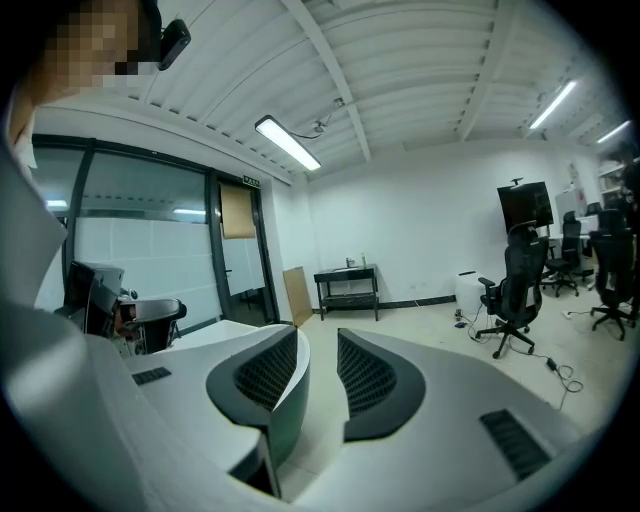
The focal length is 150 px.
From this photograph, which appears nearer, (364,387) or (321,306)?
(364,387)

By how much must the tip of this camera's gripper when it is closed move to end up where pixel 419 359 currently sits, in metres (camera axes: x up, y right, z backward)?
(0.005, 0.053, 0.054)

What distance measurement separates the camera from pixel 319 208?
2965 mm

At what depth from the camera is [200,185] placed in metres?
1.671

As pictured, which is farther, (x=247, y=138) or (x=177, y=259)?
(x=247, y=138)

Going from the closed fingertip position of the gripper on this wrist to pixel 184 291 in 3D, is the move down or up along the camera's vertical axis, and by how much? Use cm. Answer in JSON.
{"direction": "down", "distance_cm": 37.2}

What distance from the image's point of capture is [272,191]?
2.478 metres

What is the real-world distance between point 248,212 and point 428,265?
311.9 centimetres

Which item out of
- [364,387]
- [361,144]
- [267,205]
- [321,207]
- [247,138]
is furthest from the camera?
[321,207]

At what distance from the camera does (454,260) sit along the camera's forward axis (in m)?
1.963

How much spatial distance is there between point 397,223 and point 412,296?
4.189 feet

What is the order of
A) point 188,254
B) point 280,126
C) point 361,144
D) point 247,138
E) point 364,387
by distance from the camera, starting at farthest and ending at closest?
point 361,144 > point 247,138 > point 188,254 > point 280,126 > point 364,387

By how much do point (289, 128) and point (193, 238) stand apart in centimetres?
190.7

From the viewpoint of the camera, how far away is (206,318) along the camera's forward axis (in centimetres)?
153.2

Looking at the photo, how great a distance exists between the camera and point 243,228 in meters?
2.233

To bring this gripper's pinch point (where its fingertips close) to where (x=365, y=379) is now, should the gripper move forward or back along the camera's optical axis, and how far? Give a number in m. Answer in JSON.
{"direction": "back", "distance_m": 0.038}

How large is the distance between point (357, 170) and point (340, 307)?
2663 mm

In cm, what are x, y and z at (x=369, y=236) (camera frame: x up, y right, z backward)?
(31.1, 90.5, -257.8)

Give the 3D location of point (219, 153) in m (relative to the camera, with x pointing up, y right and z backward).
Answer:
(1.347, -1.319, -1.586)

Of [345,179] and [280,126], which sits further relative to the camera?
[345,179]

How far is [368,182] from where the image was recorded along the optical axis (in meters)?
2.507

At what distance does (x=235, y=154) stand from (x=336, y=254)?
2360mm

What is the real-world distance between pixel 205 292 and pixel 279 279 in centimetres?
116.8

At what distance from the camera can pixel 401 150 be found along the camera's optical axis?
218.8 centimetres

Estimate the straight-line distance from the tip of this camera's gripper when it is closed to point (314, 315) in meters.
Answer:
2.982

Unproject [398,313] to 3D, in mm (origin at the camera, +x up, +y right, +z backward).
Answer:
(-978, 1319, -2222)

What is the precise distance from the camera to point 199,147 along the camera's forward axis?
1.335 m
